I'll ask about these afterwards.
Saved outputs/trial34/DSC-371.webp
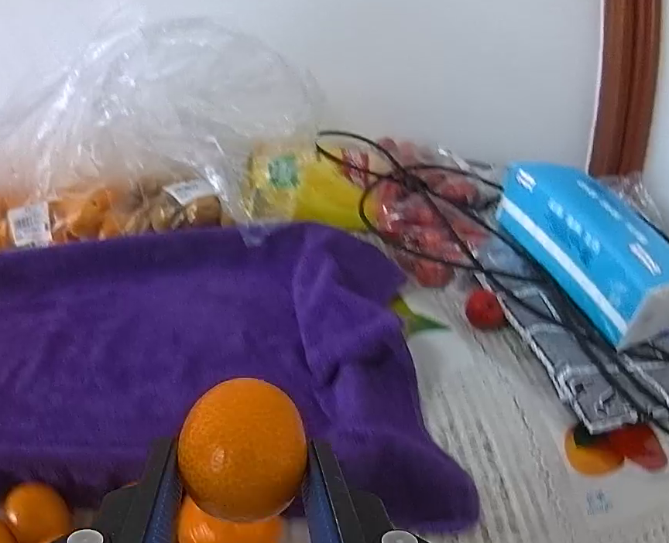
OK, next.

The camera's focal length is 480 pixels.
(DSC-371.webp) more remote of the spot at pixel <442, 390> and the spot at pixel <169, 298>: spot at pixel <169, 298>
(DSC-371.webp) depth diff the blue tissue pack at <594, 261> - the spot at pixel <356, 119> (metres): -0.215
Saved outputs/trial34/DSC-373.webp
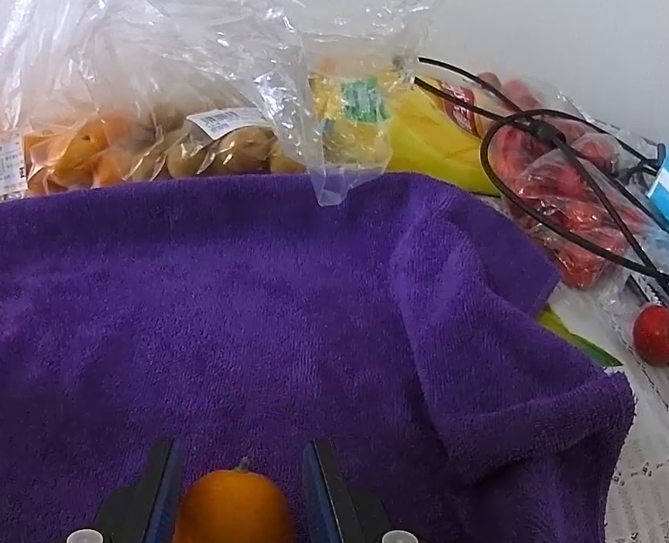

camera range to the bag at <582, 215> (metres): 0.223
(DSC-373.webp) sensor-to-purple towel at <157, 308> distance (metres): 0.194
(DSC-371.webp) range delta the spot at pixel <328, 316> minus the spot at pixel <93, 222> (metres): -0.114
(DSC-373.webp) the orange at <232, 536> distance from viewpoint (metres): 0.096
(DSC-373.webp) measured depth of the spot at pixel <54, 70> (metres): 0.221
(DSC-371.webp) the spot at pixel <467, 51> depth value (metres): 0.479
